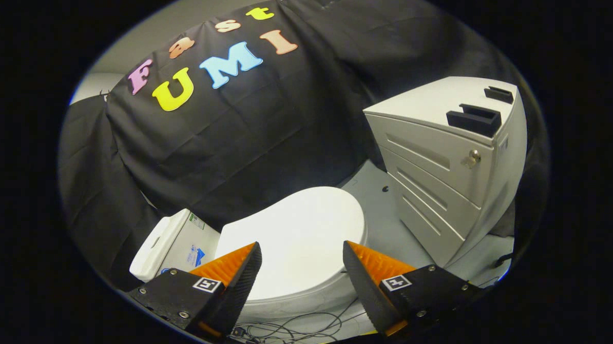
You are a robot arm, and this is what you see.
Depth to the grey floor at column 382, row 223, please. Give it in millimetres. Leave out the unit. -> 730
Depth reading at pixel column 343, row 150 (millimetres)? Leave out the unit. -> 1227
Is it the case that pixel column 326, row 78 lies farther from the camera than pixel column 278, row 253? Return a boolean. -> true
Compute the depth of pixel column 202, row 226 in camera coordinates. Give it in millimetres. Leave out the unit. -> 451
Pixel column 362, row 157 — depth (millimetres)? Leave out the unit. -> 1325
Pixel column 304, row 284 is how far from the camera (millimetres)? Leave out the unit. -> 220
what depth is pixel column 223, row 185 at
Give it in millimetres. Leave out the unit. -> 1008
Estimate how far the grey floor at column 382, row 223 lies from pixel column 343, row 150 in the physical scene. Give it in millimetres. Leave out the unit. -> 691
